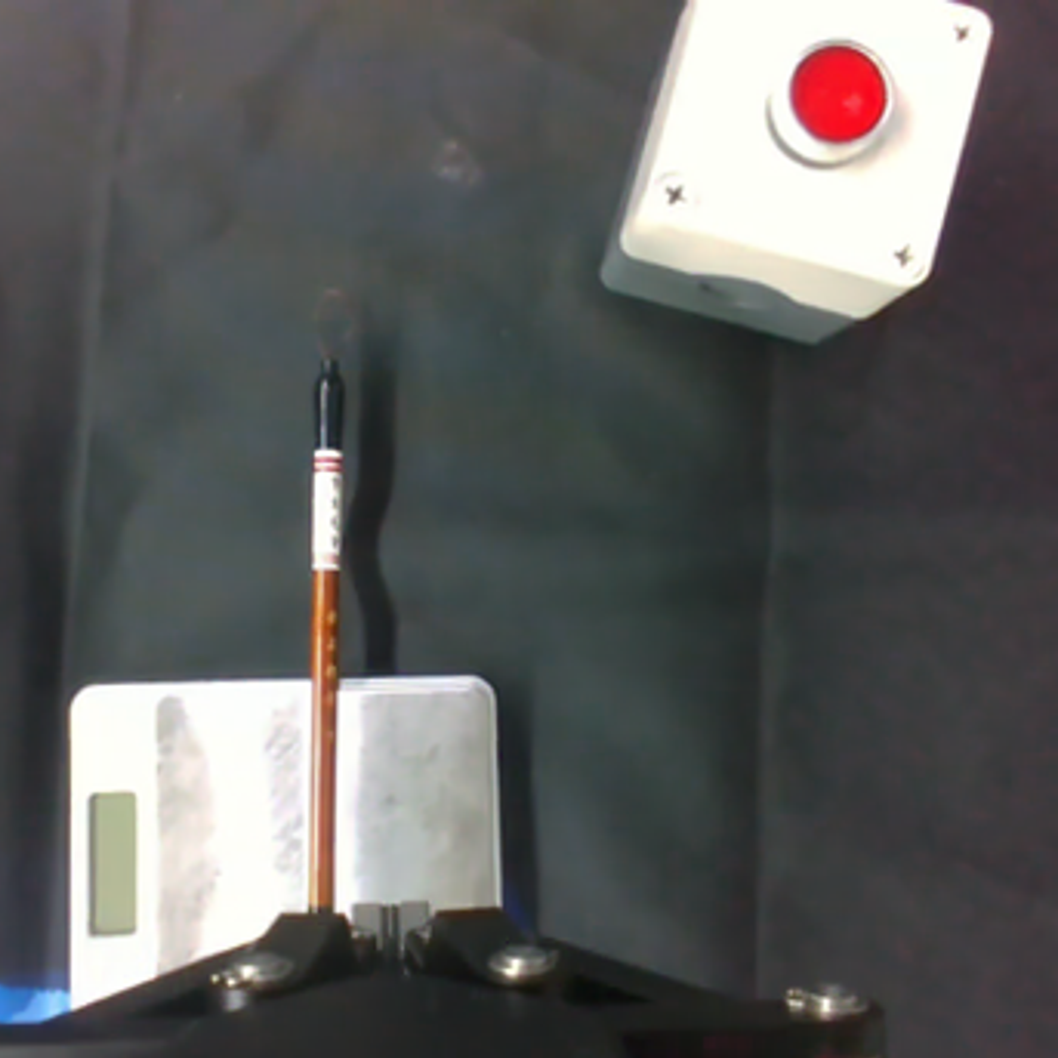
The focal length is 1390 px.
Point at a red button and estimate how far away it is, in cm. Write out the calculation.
Pixel: (834, 81)
Edges: (791, 94), (886, 94)
Apparent size = 886 - 791 = 95 px
Actual size ~ 2.3 cm
Distance = focal length * actual size / apparent size = 1390 * 2.3 / 95 = 33.7 cm
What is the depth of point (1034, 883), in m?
0.43
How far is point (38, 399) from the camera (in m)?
0.43
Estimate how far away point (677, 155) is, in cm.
35.6
